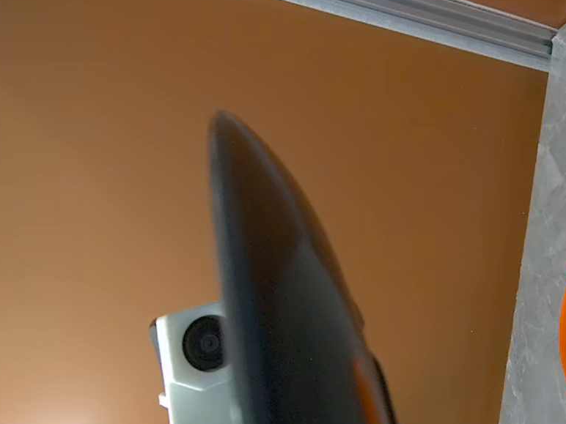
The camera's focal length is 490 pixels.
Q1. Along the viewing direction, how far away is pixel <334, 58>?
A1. It's 69.7 centimetres away.

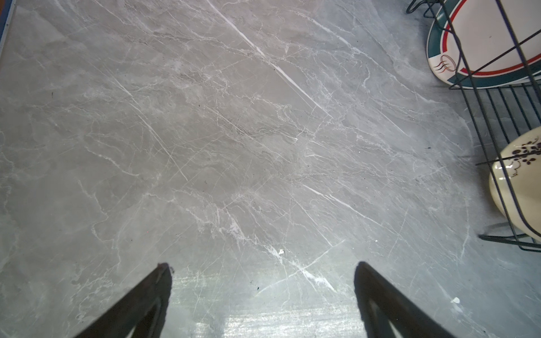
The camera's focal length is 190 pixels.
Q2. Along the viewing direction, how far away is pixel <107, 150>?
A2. It's 26.4 centimetres away.

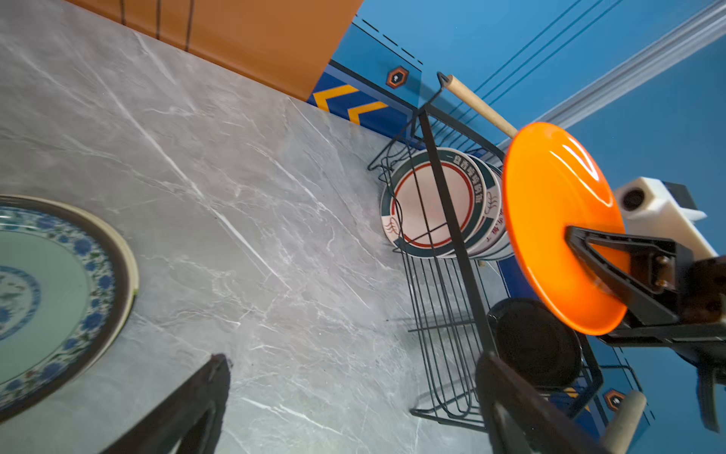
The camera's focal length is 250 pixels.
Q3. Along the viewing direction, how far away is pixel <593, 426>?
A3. It's 56.6 centimetres away.

